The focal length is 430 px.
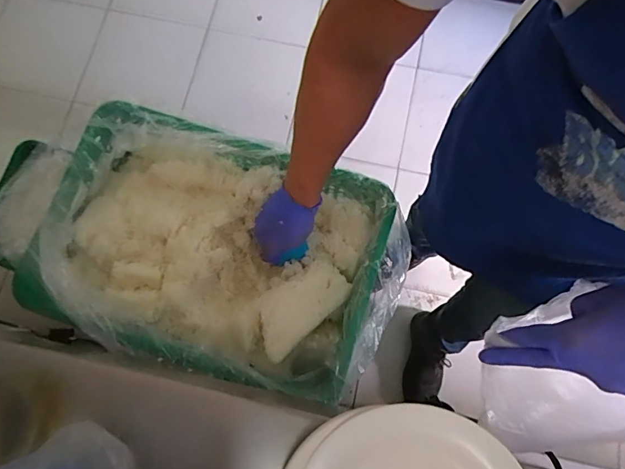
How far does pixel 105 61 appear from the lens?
4.843 feet

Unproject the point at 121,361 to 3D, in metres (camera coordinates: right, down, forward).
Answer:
(-0.243, 0.161, 0.542)

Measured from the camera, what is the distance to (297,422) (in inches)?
18.72

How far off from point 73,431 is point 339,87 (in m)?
0.428

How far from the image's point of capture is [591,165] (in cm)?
34.6

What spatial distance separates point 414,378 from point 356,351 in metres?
0.711

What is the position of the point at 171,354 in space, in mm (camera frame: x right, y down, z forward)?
(-198, 168, 597)

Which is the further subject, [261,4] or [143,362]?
[261,4]

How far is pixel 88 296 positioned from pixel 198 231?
17.9cm

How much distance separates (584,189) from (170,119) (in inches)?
22.13

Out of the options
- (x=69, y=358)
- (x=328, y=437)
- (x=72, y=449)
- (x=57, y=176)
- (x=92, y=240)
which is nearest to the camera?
(x=72, y=449)

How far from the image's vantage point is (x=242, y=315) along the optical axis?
2.172 ft

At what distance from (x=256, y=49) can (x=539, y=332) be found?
1385 millimetres

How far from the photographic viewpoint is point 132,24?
1472 mm

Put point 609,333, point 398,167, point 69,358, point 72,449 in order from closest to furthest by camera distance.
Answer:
1. point 609,333
2. point 72,449
3. point 69,358
4. point 398,167

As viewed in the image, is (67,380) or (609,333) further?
(67,380)

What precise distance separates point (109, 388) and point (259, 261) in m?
0.326

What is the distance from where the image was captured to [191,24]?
59.49 inches

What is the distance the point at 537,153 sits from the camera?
1.289 ft

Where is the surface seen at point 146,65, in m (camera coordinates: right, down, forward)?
(-0.599, -0.612, 1.531)

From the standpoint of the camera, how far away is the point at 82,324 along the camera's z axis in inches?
23.26

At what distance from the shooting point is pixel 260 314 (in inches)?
25.60

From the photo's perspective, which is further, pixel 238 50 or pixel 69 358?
pixel 238 50
